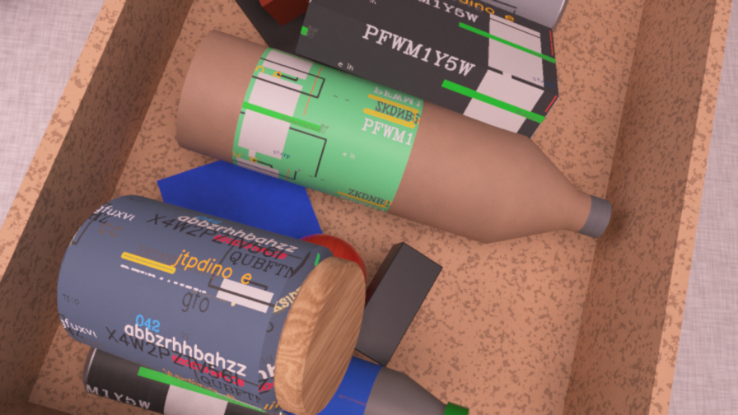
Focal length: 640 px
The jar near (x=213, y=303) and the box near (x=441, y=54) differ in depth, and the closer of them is the jar.
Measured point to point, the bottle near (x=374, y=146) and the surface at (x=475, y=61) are 0.09 meters apart.
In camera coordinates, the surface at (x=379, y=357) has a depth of 0.41 meters.
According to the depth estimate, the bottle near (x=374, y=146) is 0.42 meters from the camera.
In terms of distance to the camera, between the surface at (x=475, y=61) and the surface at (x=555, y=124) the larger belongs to the surface at (x=555, y=124).
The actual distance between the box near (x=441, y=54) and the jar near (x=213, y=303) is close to 0.22 meters.
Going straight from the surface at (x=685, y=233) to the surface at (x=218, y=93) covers 0.32 meters.
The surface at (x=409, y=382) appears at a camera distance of 0.37 meters.
